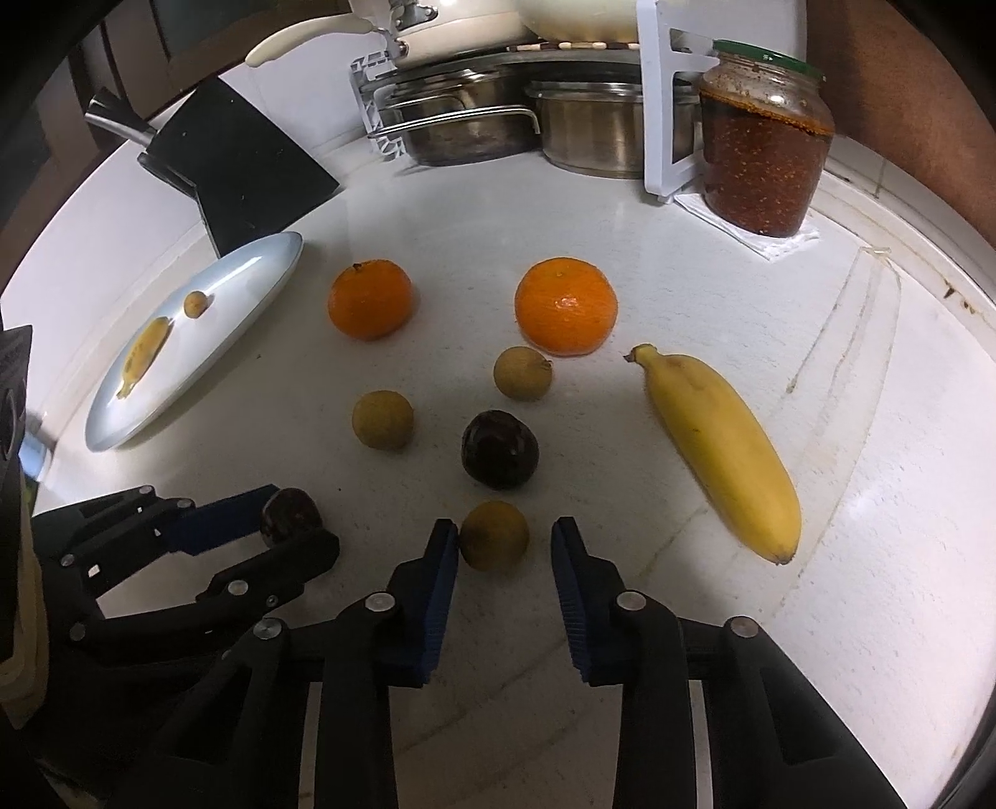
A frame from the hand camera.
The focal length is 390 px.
measured distance the small yellow-brown round fruit at (381, 414) to the dark fruit at (499, 453) = 2.0 in
true width of the small round yellowish fruit at (523, 374) = 0.9 in
the dark fruit at (499, 453) measured width = 1.1 in
farther from lens, the small round yellowish fruit at (523, 374) or the banana at (710, 425) = The small round yellowish fruit
